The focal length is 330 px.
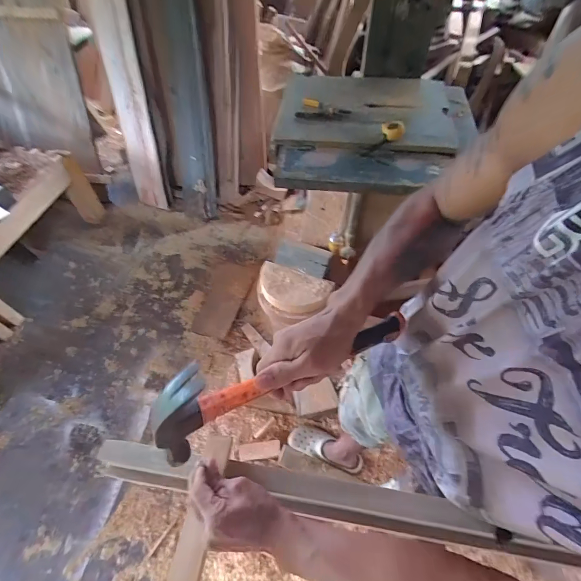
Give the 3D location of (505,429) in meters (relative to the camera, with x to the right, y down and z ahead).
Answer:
(0.196, 0.127, 0.305)

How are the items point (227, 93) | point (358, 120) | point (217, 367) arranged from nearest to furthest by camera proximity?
point (358, 120), point (217, 367), point (227, 93)

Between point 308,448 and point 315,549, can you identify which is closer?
point 315,549

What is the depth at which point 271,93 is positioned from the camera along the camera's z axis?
7.868 ft

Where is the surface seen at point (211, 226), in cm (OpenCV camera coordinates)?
(-52.0, -41.8, 219.8)

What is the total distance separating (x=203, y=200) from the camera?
221.5 centimetres

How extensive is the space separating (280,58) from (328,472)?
244.2 cm

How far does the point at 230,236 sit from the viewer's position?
217.4cm

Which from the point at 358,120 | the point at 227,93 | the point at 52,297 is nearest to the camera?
the point at 358,120

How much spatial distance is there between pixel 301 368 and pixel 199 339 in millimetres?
1435

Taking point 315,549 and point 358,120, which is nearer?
point 315,549

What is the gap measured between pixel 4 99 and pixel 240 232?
167.5 centimetres

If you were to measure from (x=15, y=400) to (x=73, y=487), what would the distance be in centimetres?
52.6

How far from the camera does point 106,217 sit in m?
2.280

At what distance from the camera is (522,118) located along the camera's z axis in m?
0.255

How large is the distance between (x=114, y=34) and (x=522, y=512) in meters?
2.618

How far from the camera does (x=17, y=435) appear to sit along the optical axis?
55.77 inches

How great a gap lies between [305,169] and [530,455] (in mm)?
959

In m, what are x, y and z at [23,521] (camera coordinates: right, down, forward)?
(-0.992, 0.858, 1.241)

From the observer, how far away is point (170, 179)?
2.349 m

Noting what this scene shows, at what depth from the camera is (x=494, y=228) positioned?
0.925ft

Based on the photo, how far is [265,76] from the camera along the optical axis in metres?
2.208

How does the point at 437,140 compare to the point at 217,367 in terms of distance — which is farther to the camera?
the point at 217,367
